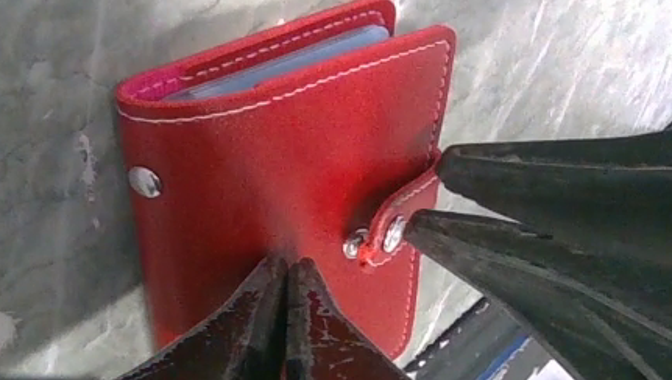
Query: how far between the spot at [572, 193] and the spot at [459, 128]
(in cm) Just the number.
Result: 8.4
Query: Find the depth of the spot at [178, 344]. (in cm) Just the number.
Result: 9.4
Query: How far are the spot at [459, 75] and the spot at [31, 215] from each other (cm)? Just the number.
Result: 12.9
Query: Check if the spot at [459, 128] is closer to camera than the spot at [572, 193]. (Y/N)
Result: N
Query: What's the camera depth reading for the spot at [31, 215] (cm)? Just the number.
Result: 11.7
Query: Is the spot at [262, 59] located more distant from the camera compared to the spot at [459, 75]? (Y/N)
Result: N
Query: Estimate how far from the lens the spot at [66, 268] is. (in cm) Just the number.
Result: 12.7
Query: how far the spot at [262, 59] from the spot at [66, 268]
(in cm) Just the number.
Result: 5.6
